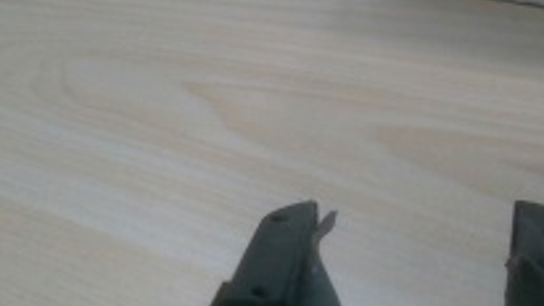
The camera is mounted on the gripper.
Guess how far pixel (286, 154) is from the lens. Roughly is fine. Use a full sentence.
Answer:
The distance between the lens and pixel (286, 154) is 20 centimetres.
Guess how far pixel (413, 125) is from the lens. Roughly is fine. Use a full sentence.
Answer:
The distance between the lens and pixel (413, 125) is 19 centimetres.
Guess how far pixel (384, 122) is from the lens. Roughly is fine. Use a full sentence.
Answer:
The distance between the lens and pixel (384, 122) is 19 centimetres.
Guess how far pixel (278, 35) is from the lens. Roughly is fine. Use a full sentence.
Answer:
The distance between the lens and pixel (278, 35) is 24 centimetres.
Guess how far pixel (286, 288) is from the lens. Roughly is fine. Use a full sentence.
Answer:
The distance between the lens and pixel (286, 288) is 7 centimetres.
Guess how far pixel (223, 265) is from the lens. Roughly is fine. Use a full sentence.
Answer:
The distance between the lens and pixel (223, 265) is 17 centimetres.
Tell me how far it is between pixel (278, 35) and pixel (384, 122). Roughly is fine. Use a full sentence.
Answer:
Between pixel (278, 35) and pixel (384, 122), the distance is 7 centimetres.
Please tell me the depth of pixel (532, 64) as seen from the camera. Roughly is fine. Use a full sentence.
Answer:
From where the picture was taken, pixel (532, 64) is about 19 centimetres away.
